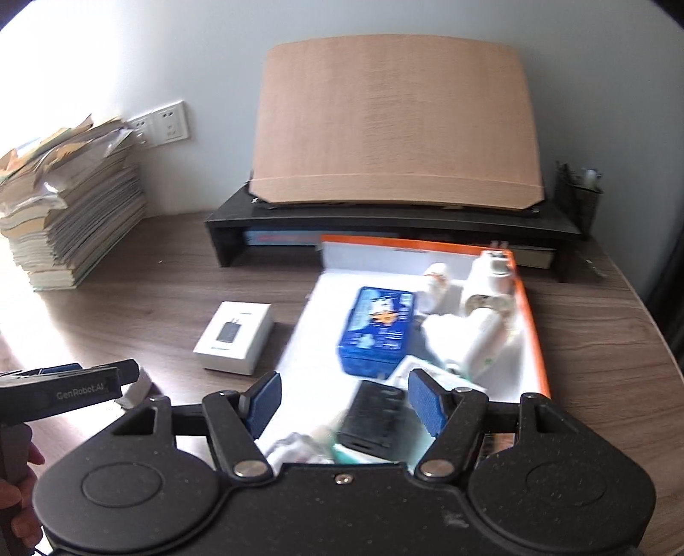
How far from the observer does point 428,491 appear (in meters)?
0.050

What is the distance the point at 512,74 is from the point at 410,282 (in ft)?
1.131

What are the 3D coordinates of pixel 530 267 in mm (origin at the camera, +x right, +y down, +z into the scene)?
(257, -44, 385)

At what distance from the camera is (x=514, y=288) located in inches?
11.32

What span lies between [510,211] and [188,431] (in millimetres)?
391

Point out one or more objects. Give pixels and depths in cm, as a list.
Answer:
- blue tin [378,330]: 27.3 cm
- orange-rimmed tray [523,342]: 24.7 cm

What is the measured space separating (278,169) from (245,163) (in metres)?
0.203

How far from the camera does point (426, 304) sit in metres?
0.315

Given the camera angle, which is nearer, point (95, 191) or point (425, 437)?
point (425, 437)

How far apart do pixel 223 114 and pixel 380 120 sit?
1.046ft

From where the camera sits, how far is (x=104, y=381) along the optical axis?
0.162m

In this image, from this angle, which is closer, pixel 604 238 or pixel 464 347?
pixel 464 347

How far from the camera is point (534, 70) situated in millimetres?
348

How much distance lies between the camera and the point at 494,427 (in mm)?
86

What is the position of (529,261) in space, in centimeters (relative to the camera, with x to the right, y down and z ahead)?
(24.9, -5.2, 37.6)

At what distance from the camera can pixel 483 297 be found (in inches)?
11.49

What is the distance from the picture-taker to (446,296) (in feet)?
1.122

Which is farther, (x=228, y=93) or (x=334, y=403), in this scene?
(x=228, y=93)
